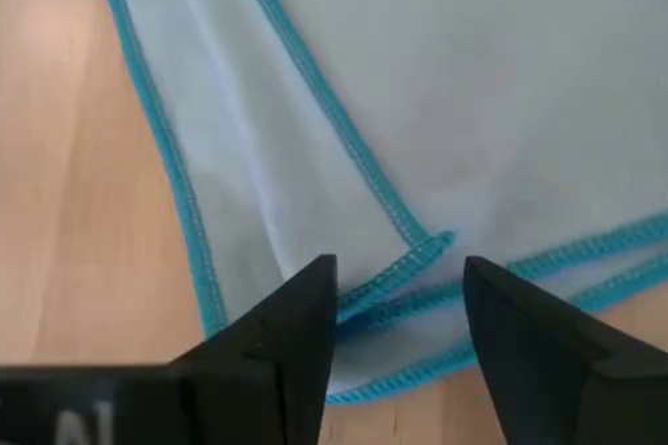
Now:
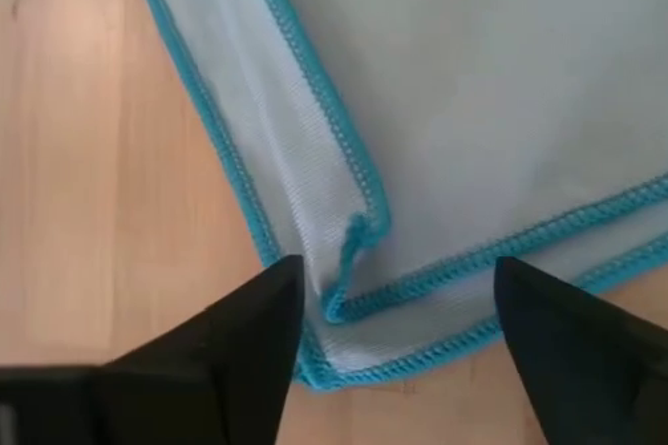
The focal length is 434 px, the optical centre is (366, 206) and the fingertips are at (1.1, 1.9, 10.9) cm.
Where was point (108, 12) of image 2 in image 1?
[73, 35]
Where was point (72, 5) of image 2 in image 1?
[36, 24]
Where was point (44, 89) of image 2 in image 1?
out of view
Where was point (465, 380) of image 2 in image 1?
[391, 423]
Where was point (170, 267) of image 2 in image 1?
[105, 297]
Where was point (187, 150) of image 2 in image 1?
[138, 177]
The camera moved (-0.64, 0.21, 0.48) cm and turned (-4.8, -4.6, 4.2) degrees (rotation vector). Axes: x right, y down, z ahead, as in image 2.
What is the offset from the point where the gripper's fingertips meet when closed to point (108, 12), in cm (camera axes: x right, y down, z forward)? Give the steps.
In image 1: (73, 35)
Lens distortion: small
With the camera's turn undone = (73, 35) rotated by (4.8, 4.6, -4.2) degrees = (100, 22)
Parallax in y = 22 - 12 = 10 px
Pixels from centre = 22 - 206 = -184 px
Depth = (focal length × move down - pixels from centre × move ahead) / parallax = (434 × 0.21 - (-184) × 0.48) / 10 = (91.14 - (-88.32)) / 10 = 179.46 / 10 = 17.9 cm
Right of the camera ≈ -10.8 cm
Down from the camera ≈ -8.1 cm
From the fingertips = (right, down, depth) - fingertips = (-10.8, -8.1, 17.9) - (1.1, 1.9, 10.9) = (-11.9, -10.0, 7.0) cm
Between the fingers? no
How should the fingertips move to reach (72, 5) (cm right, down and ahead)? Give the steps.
In image 1: (36, 24)
Lens distortion: small
With the camera's turn undone = (36, 24) rotated by (4.8, 4.6, -4.2) degrees = (64, 15)
Parallax in y = 15 - 5 = 10 px
Pixels from centre = 15 - 206 = -191 px
Depth = (focal length × move down - pixels from centre × move ahead) / parallax = (434 × 0.21 - (-191) × 0.48) / 10 = (91.14 - (-91.68)) / 10 = 182.82 / 10 = 18.3 cm
Right of the camera ≈ -12.6 cm
Down from the camera ≈ -8.6 cm
From the fingertips = (right, down, depth) - fingertips = (-12.6, -8.6, 18.3) - (1.1, 1.9, 10.9) = (-13.7, -10.5, 7.4) cm
Between the fingers? no
